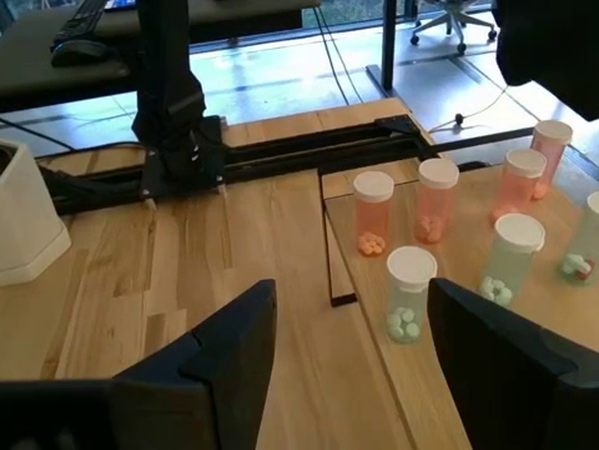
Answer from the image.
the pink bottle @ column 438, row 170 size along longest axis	6.4 cm
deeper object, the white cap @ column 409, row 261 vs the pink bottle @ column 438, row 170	the pink bottle
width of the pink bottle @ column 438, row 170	2.2 cm
